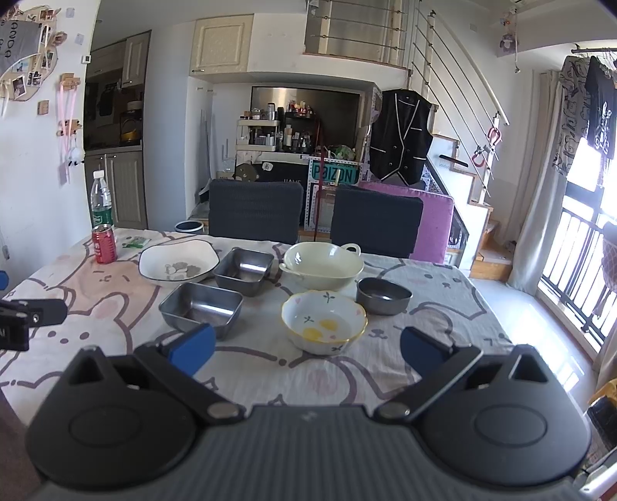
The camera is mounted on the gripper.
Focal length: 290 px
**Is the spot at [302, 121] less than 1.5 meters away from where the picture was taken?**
No

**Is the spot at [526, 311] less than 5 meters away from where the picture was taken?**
Yes

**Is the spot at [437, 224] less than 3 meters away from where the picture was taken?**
Yes

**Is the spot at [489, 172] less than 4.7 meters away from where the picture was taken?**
Yes

